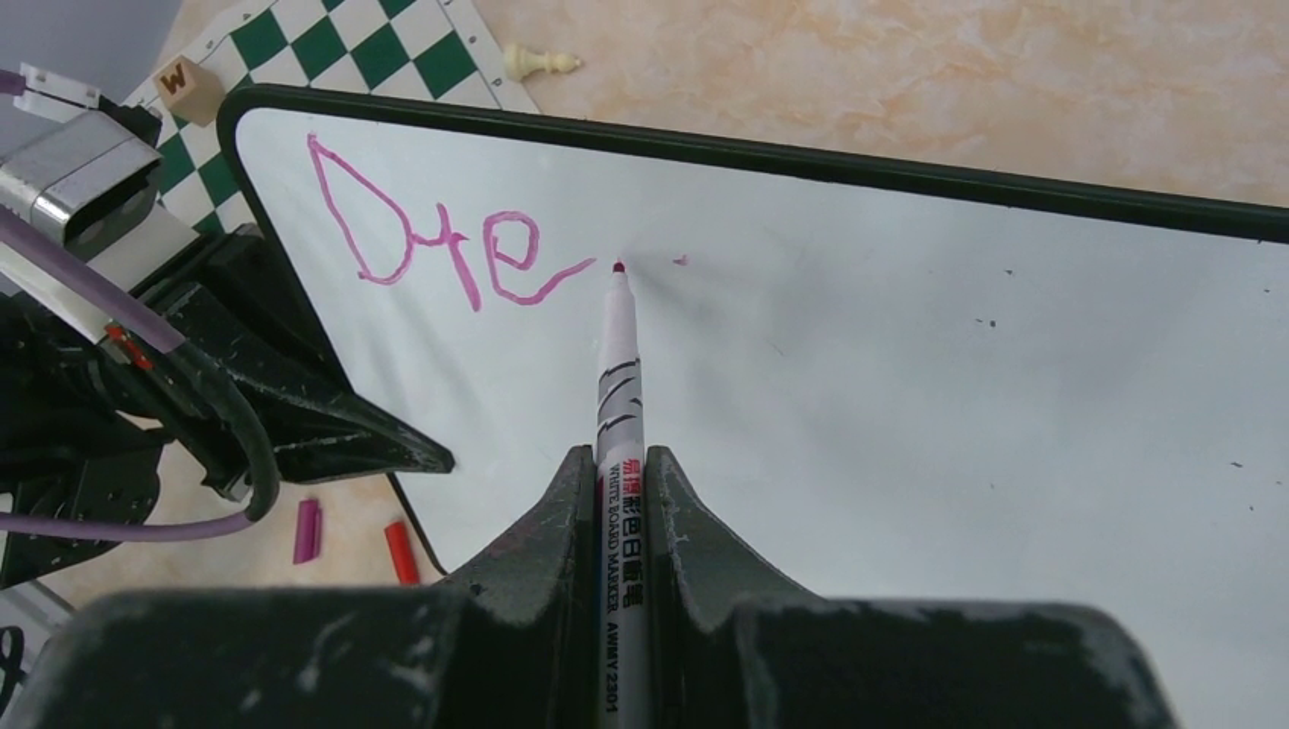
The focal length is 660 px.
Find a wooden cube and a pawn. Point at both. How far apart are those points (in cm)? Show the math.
Wooden cube: pixel (190, 90), depth: about 45.8 cm
Pawn: pixel (525, 61), depth: about 42.5 cm
Offset across the image: about 24.3 cm
Depth offset = 45.8 - 42.5 = 3.3 cm
Straight-line distance = sqrt(offset across the image^2 + depth offset^2) = sqrt(24.3^2 + 3.3^2) = 24.5 cm
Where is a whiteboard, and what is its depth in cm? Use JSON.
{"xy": [969, 383], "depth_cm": 18.2}
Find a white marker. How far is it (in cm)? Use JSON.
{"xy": [623, 697], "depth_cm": 9.1}
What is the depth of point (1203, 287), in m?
0.14
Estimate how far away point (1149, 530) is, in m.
0.20
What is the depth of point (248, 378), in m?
0.25
